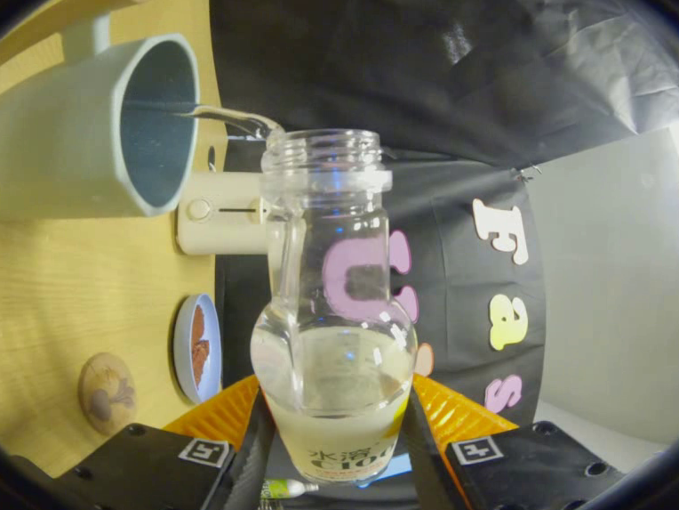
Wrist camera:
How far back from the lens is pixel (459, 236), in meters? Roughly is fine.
Approximately 1.19 meters.
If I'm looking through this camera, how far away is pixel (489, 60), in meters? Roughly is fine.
About 0.61 meters from the camera.
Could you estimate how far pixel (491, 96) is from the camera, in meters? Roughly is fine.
It's about 0.82 meters away.
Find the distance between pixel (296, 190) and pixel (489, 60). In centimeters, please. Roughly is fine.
Looks like 98 centimeters.
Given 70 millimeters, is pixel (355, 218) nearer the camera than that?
no
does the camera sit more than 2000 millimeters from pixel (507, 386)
no
